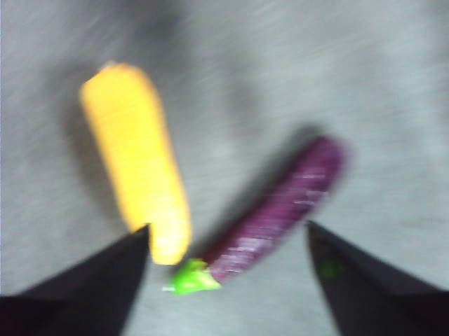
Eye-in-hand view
Measured sideways from the fingers, the position of the slim purple eggplant seen at (277,211) is 4 cm right.
The axial distance from the jaws to the slim purple eggplant seen at (277,211) is 9 cm.
